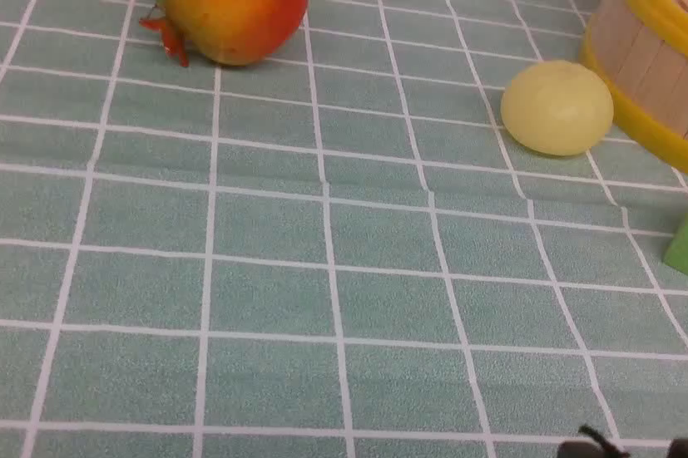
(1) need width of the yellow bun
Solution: 56 millimetres
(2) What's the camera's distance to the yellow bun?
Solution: 368 millimetres
